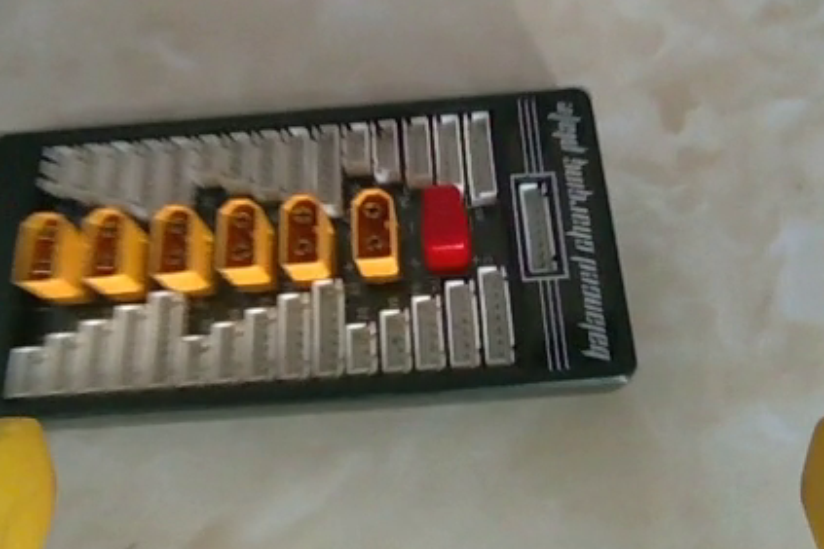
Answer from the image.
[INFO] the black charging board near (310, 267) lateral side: Left
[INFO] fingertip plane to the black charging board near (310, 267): 64 mm
